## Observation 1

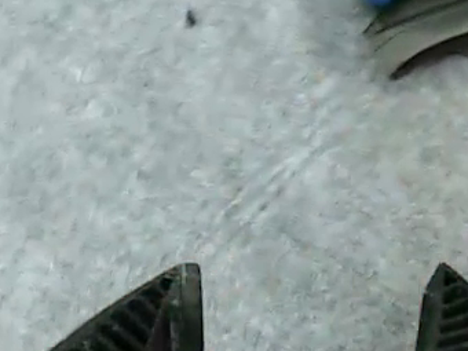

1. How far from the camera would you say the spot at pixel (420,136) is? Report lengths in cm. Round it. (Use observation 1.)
25cm
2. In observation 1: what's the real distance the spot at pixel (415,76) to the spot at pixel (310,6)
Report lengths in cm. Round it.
5cm
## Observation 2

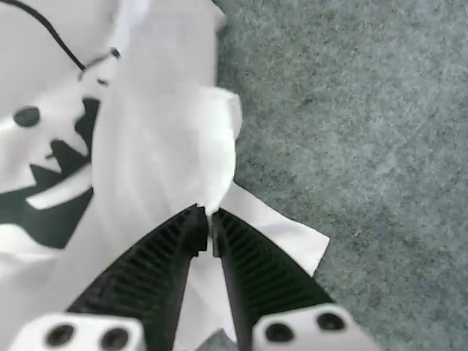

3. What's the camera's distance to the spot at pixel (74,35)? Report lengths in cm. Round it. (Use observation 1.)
25cm
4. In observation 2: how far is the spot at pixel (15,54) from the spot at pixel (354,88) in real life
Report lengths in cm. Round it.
16cm
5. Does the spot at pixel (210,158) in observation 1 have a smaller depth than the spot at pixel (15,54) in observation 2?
No
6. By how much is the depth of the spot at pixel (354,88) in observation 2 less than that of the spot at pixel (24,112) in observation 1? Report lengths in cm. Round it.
10cm
